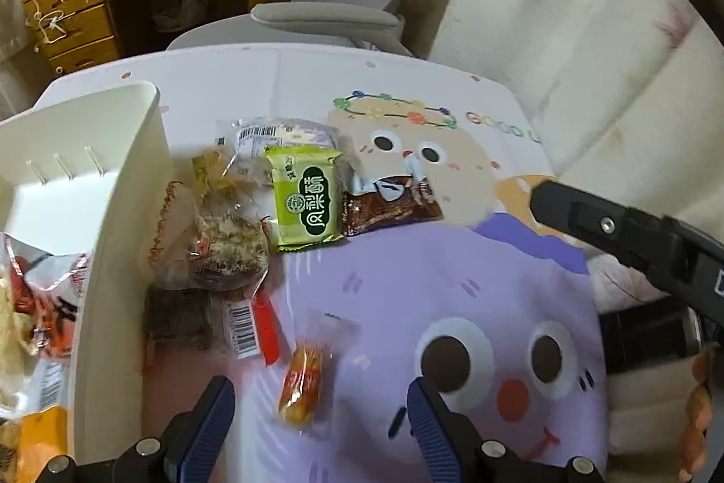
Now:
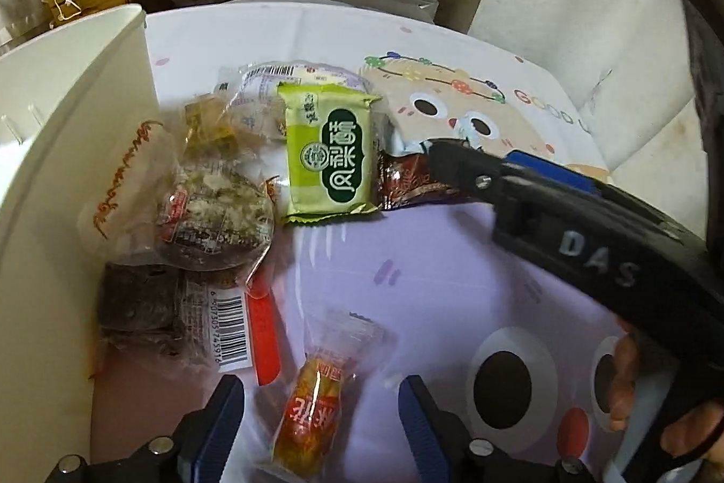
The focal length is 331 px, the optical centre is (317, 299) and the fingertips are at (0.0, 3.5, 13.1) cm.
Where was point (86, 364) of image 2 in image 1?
[139, 362]
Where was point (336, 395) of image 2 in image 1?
[318, 369]
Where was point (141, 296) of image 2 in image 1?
[179, 310]
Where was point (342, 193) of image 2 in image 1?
[316, 228]
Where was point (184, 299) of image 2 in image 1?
[210, 310]
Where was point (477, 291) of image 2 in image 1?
[421, 292]
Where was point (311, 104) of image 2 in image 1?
[290, 165]
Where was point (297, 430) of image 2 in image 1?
[293, 393]
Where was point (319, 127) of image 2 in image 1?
[297, 181]
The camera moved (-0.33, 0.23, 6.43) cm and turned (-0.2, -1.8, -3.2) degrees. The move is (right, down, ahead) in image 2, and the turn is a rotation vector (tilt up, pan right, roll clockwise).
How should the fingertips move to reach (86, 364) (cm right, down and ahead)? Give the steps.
Match in image 1: (139, 362)
Lens distortion: too large to triangulate
Depth ≈ 11.9 cm
Right of the camera ≈ -10.3 cm
Down from the camera ≈ 2.9 cm
From the fingertips = (right, down, depth) - fingertips = (-10.3, 2.9, 11.9) - (0.0, 3.5, 13.1) = (-10.3, -0.6, -1.2) cm
Is that point where the fingertips would close? no
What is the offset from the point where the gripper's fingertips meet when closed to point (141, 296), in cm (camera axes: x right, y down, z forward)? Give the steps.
Match in image 1: (179, 310)
Lens distortion: too large to triangulate
Depth ≈ 12.5 cm
Right of the camera ≈ -7.4 cm
Down from the camera ≈ -0.1 cm
From the fingertips = (right, down, depth) - fingertips = (-7.4, -0.1, 12.5) - (0.0, 3.5, 13.1) = (-7.4, -3.6, -0.6) cm
Is that point where the fingertips would close? no
